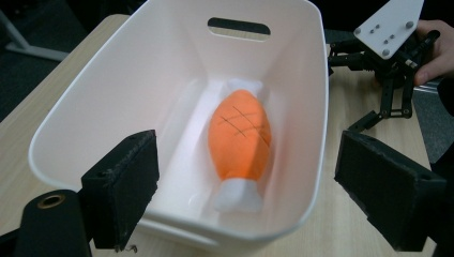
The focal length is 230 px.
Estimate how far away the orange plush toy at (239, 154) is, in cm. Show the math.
Physical size ≈ 14.9 cm
Endpoints: (239, 89), (239, 210)
Size in the image = 210 - 89 = 121 px
Distance from the camera = focal length · physical size / size in the image = 230 · 14.9 / 121 = 28.3 cm
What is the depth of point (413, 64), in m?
0.258
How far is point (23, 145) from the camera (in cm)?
31.8
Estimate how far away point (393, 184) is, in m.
0.070
